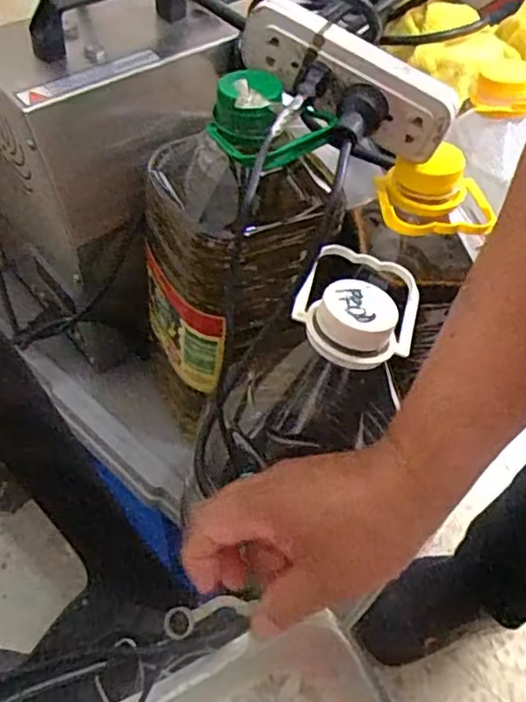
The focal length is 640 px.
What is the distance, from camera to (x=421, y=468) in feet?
1.09

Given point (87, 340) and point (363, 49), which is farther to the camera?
point (87, 340)

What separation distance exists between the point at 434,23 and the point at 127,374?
1.550ft

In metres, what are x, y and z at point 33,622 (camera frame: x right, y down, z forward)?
(-0.305, 0.359, 0.888)

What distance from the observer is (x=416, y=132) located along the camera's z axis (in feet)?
1.39

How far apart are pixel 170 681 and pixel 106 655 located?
0.05 m

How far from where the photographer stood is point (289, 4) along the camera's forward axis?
1.346 feet

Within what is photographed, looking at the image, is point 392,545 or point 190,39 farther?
point 190,39

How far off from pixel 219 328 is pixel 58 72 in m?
0.23

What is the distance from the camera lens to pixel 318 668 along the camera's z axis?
480 millimetres

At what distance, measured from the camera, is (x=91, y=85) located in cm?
46.6

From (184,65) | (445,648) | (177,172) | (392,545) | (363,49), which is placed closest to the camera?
(392,545)

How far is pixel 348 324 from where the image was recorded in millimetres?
392

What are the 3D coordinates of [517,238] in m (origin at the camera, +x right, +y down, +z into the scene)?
(0.130, -0.057, 0.318)

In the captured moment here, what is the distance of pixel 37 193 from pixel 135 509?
0.965 feet

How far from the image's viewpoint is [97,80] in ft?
1.54

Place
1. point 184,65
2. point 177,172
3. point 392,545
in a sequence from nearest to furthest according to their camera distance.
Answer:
point 392,545
point 177,172
point 184,65

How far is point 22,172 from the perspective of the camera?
51.0 centimetres

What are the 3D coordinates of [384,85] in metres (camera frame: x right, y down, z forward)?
(0.081, -0.177, 0.409)

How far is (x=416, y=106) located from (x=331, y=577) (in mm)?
295

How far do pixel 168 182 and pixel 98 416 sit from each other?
0.861 feet

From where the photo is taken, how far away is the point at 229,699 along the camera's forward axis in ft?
1.55

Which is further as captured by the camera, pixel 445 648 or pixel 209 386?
pixel 445 648
